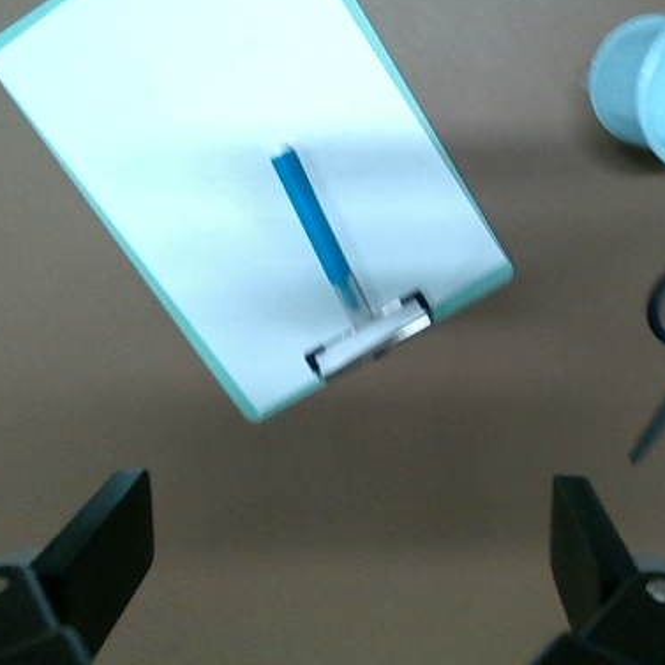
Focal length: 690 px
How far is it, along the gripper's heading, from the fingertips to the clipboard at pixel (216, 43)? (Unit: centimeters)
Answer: 28.9 cm
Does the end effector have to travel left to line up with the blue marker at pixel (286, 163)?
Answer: yep
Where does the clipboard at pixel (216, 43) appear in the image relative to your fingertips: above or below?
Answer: above
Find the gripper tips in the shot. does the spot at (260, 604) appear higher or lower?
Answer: lower
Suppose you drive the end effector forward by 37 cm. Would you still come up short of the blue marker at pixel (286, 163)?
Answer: nope
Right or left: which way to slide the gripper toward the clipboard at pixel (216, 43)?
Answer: left
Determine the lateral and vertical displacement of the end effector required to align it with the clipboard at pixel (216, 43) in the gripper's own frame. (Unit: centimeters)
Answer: left by 10.5 cm; up by 15.6 cm
